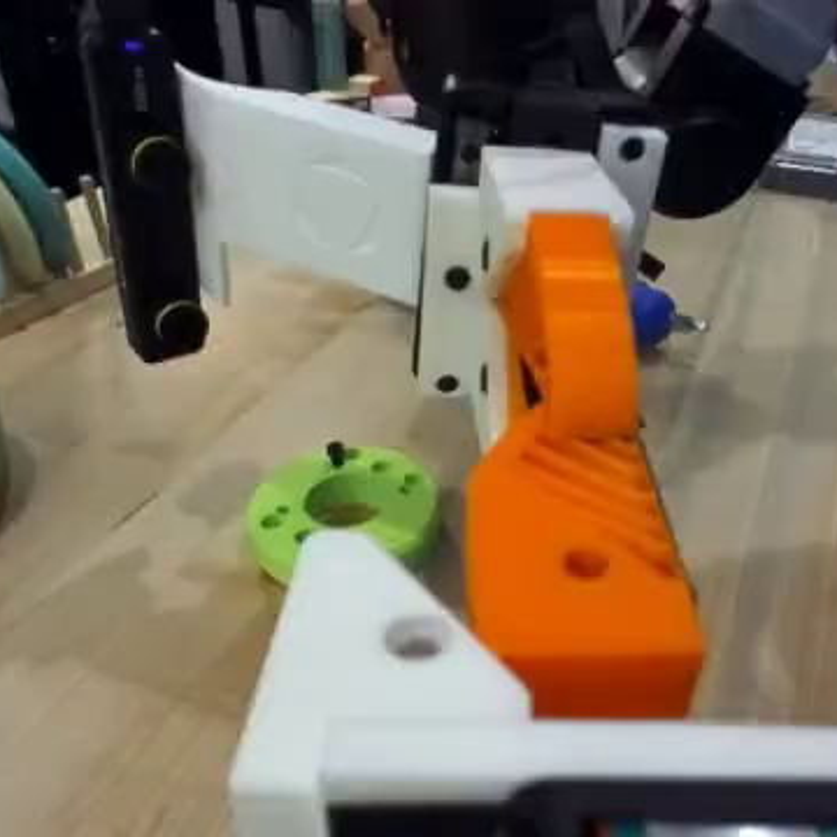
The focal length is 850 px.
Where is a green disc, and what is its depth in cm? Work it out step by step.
Location: (366, 496)
Opposite edges: (246, 523), (436, 499)
Span in pixels = √((436 − 246)² + (523 − 499)²) = 192 px
Real span ≈ 8.5 cm
Distance from the camera = focal length × real span ÷ span in pixels = 850 × 8.5 ÷ 192 = 37.6 cm
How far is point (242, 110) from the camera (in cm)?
27.8
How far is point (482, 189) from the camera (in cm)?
23.7
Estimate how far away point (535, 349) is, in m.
0.191
